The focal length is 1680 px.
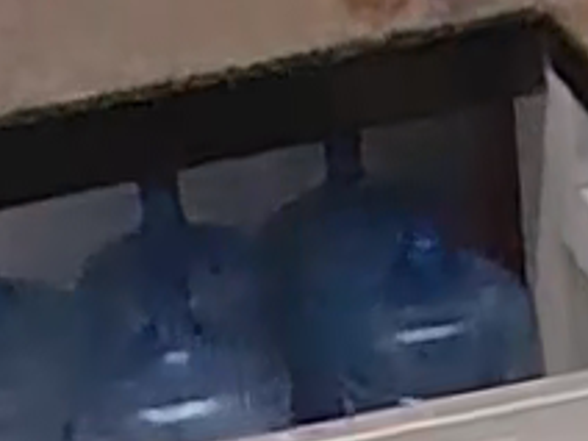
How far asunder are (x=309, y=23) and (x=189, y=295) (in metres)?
0.51

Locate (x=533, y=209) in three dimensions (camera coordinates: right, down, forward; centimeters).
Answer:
(31.4, -1.4, 219.2)

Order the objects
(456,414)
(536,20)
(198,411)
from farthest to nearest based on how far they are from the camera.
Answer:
(198,411)
(536,20)
(456,414)

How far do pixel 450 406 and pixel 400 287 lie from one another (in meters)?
1.10

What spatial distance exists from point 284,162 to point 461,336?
409 mm

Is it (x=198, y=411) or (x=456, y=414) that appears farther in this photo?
(x=198, y=411)

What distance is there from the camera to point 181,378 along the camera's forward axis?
215.6 centimetres

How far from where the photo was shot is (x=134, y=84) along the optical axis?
6.372 ft

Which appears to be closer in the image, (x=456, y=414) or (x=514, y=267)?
(x=456, y=414)

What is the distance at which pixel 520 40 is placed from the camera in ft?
6.37

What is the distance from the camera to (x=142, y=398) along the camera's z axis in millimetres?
2168

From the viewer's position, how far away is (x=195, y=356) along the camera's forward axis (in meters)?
2.17

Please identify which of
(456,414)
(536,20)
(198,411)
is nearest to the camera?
(456,414)

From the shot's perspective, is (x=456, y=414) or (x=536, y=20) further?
(x=536, y=20)

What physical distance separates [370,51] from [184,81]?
0.22 meters

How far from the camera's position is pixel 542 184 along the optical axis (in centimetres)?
215.7

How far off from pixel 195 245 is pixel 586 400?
1.13 metres

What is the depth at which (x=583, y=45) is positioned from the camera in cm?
196.1

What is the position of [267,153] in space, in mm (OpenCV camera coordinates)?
(-32, -82, 2071)

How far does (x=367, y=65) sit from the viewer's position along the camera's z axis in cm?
199.7

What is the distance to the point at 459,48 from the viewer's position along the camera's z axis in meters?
2.02

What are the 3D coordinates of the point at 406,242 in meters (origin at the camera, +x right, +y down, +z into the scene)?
(0.149, 0.030, 2.229)

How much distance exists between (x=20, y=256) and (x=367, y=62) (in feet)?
2.06
